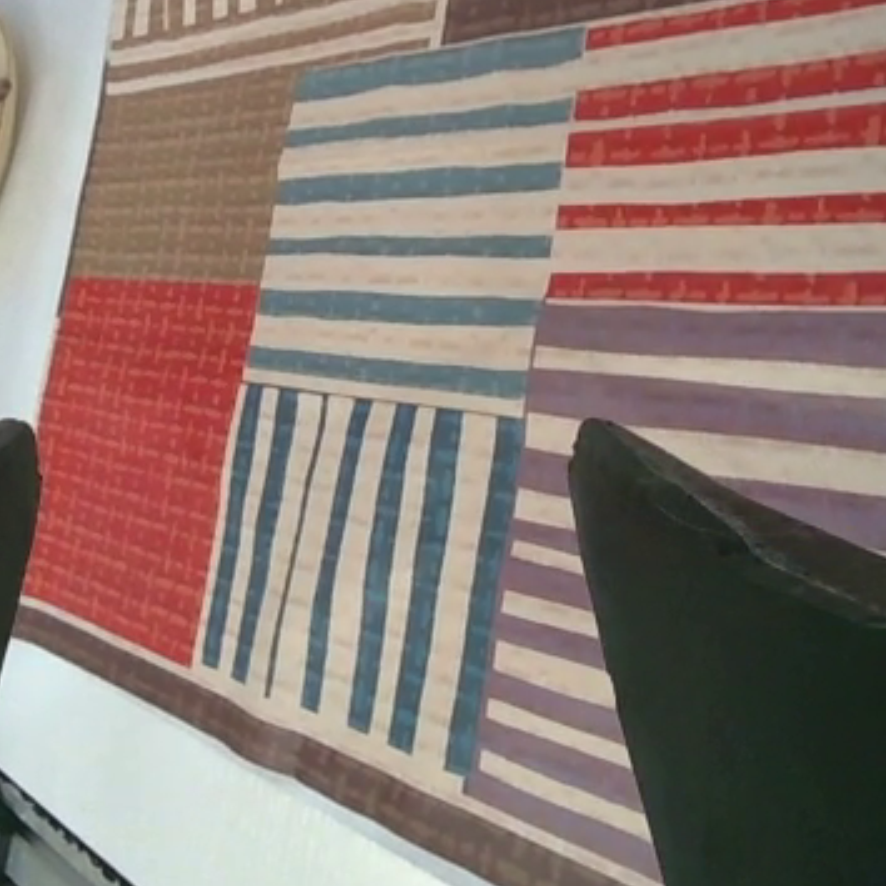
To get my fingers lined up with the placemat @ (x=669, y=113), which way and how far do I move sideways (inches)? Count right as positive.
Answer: 4.9
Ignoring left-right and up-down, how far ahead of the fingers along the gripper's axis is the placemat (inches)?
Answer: 7.2
